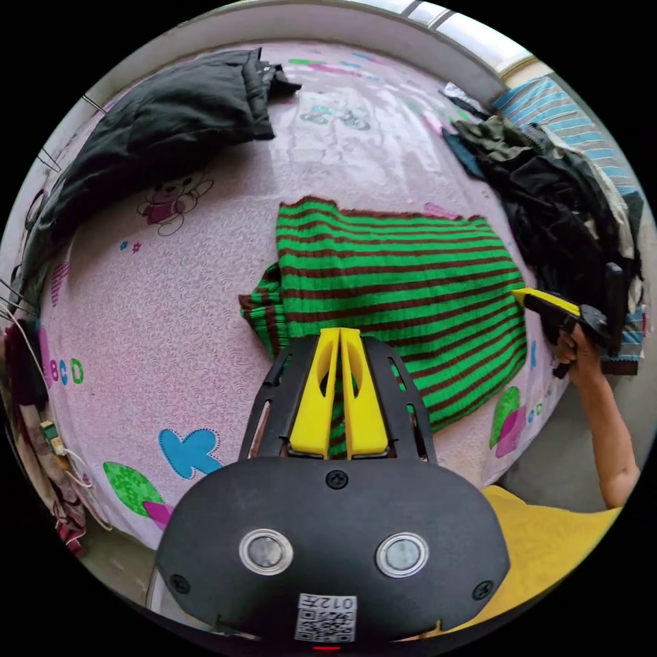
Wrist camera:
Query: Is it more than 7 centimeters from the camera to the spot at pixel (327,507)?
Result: No
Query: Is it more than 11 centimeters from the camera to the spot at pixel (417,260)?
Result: Yes
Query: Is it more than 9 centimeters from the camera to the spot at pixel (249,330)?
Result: Yes
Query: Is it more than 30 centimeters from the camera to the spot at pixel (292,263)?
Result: No
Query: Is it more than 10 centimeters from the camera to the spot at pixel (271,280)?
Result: Yes
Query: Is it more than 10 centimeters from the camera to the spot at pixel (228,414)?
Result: Yes
